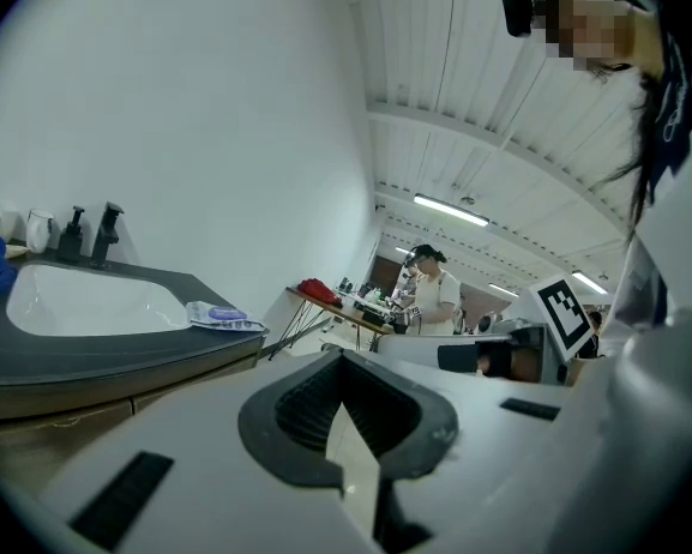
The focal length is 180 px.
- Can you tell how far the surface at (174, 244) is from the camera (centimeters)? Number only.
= 52.2
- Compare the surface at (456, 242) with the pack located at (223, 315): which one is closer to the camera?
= pack located at (223, 315)
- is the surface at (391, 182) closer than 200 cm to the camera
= No.
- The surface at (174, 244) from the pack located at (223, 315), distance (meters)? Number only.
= 0.411
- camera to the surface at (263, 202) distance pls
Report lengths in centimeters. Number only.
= 89.5
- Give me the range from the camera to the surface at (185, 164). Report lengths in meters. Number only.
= 0.429
